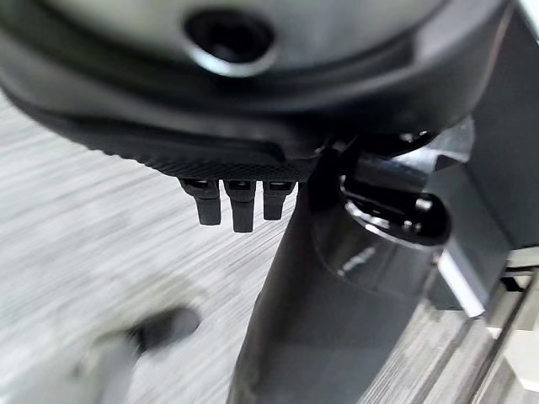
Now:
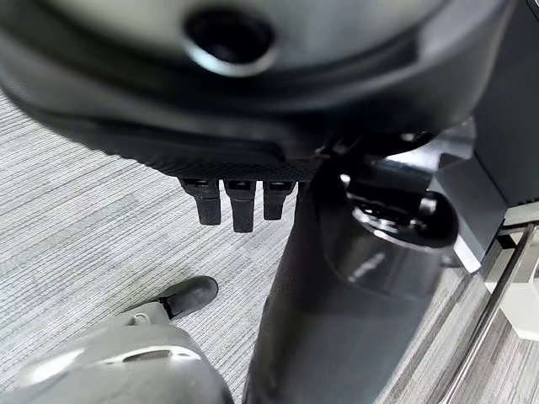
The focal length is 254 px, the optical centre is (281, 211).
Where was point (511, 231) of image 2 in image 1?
[515, 274]
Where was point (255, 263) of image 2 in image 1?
[244, 293]
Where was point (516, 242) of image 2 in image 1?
[521, 286]
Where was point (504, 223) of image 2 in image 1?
[508, 265]
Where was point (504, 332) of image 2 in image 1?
[507, 383]
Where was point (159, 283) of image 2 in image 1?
[140, 308]
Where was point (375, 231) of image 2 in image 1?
moved
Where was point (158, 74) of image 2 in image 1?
on the gripper
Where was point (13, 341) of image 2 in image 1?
out of view
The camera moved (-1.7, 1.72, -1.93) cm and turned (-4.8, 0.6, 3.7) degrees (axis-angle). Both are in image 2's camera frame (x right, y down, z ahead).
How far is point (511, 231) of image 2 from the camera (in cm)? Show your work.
Same point in image 1: (515, 274)
Lens distortion: small
With the camera's turn undone = (515, 274) rotated by (4.8, -0.6, -3.7) degrees = (510, 237)
Shift in y = 237 - 231 = 6 px, too small to triangulate
Depth by eye ≈ 89.4 cm
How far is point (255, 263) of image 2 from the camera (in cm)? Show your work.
Same point in image 1: (244, 293)
Lens distortion: small
With the camera's turn undone = (244, 293) rotated by (4.8, -0.6, -3.7) degrees = (247, 272)
Shift in y = 272 - 263 = 9 px, too small to triangulate
Depth by eye ≈ 66.6 cm
